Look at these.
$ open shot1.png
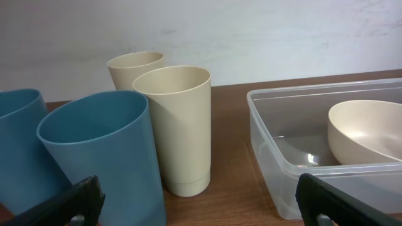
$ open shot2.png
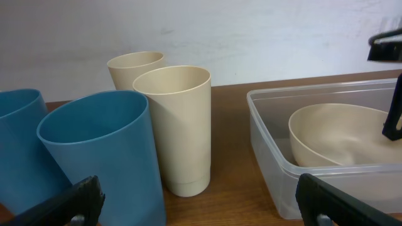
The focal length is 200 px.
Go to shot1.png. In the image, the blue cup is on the left.
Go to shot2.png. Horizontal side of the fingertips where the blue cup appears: left
